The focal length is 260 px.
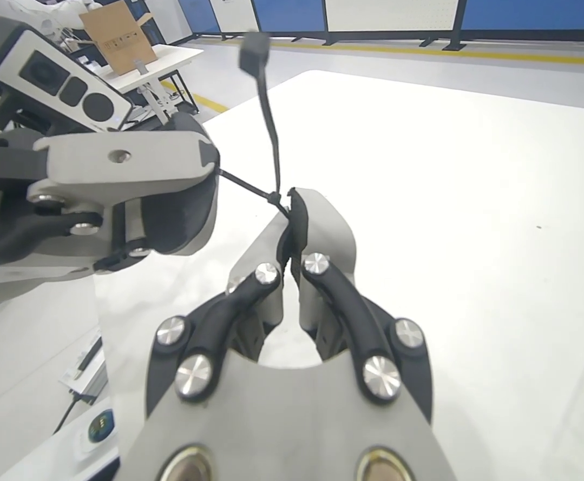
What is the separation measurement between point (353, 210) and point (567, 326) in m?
0.182

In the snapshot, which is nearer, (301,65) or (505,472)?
(505,472)

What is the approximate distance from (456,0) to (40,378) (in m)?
3.237

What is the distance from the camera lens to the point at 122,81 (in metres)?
1.108

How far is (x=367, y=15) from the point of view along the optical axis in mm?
2056

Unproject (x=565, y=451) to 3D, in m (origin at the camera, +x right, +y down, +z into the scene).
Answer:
(0.149, 0.114, 0.142)

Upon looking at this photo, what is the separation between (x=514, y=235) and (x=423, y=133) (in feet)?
0.593

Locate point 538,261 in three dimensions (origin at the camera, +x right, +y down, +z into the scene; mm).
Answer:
(200, 16, 197)

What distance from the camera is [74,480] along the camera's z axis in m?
0.481

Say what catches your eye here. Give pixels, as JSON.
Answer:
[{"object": "thin black zip tie", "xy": [270, 127]}]

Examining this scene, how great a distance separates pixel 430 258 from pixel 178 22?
5.657 meters

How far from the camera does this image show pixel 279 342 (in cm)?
21.1

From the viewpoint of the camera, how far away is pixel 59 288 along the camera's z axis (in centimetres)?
129.0

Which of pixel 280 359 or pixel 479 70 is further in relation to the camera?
pixel 479 70

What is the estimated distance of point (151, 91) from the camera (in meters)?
1.275

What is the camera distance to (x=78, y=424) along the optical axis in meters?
0.556

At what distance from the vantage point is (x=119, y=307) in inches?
10.48
